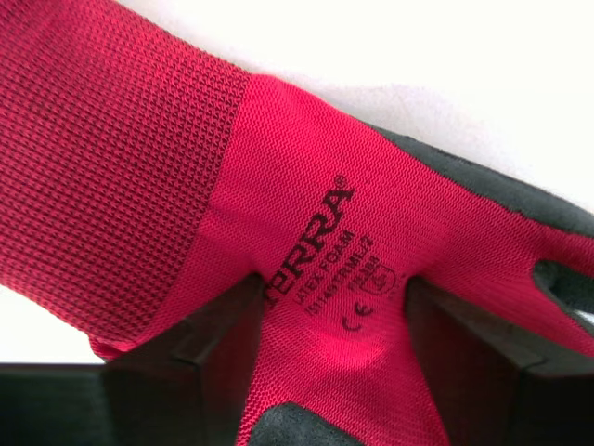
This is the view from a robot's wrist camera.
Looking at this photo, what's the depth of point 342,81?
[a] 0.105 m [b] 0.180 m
[a]
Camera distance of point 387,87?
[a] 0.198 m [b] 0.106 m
[b]
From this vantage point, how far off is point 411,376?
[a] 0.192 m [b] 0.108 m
[b]
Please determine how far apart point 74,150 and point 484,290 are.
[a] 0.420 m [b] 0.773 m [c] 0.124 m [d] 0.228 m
[c]
